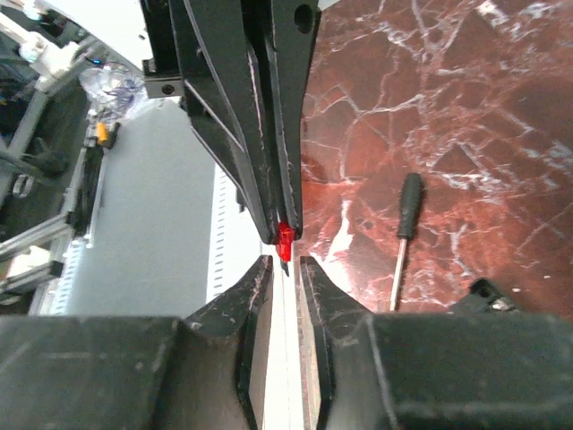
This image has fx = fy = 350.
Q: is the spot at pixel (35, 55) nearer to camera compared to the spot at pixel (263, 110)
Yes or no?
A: No.
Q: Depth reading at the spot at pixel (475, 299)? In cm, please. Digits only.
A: 28.8
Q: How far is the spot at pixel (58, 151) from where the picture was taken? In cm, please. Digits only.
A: 234.7
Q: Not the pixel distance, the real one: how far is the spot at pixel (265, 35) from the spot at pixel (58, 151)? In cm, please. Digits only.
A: 273.4
